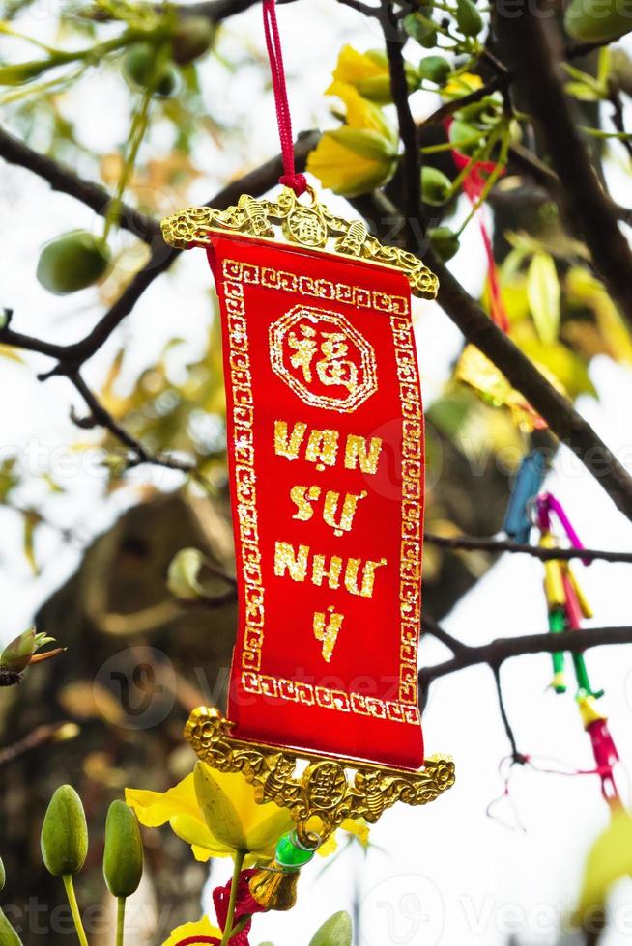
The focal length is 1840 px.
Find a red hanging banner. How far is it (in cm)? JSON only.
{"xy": [323, 498], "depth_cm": 47.7}
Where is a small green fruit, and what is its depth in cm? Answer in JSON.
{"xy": [65, 833], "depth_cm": 43.1}
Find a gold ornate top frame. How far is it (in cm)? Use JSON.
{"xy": [297, 234], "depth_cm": 50.1}
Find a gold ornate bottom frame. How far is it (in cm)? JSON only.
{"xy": [316, 778], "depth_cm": 44.1}
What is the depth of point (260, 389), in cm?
48.1
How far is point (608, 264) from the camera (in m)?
0.522
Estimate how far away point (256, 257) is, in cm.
49.2
